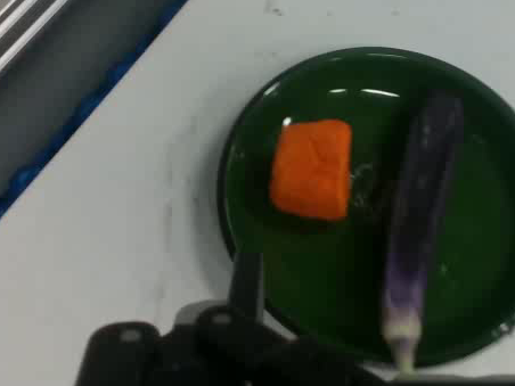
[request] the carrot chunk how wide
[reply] about 2.0 inches
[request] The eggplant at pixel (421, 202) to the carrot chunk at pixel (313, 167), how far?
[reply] about 2.8 inches
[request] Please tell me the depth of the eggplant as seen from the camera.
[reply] about 17.3 inches
